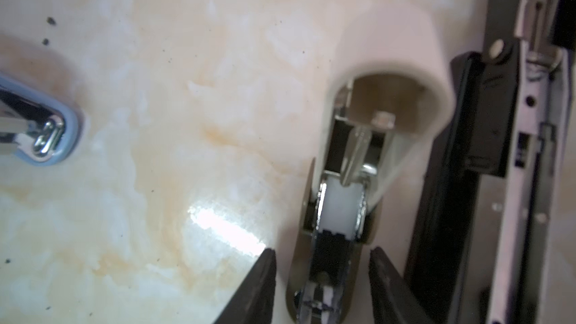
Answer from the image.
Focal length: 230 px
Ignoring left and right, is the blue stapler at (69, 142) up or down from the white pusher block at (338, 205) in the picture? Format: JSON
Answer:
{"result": "up"}
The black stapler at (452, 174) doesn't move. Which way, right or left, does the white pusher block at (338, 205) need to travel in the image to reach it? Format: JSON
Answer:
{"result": "right"}
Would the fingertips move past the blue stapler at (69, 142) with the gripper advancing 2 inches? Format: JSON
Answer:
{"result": true}
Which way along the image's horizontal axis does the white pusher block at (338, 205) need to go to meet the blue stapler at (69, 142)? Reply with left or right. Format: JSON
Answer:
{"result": "left"}
